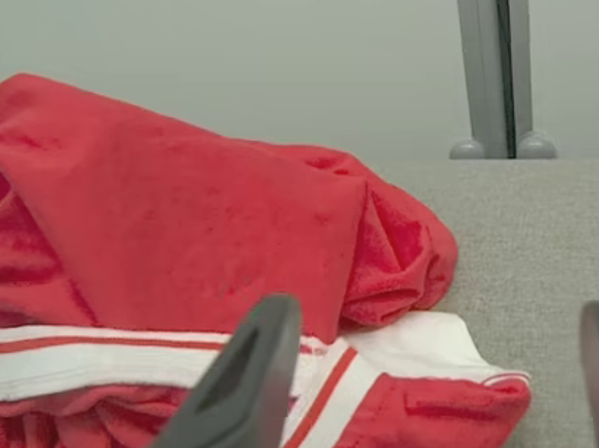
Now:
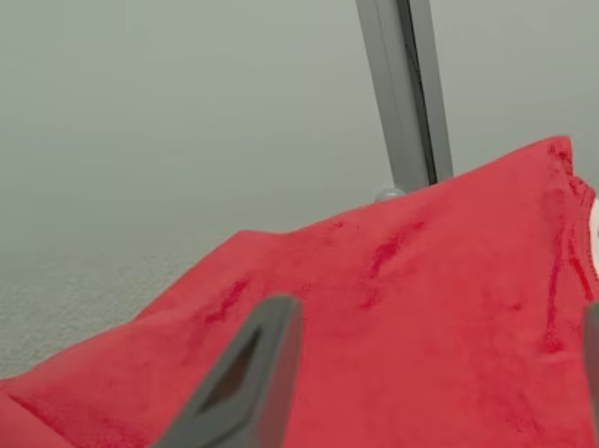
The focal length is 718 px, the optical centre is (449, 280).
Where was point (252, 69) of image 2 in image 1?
[340, 9]
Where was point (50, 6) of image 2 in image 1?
out of view
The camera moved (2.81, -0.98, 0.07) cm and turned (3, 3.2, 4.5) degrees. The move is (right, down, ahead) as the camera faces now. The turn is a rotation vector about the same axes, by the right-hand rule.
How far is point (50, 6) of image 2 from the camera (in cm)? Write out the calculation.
In image 1: out of view, so can't triangulate
Depth ≈ 68.3 cm
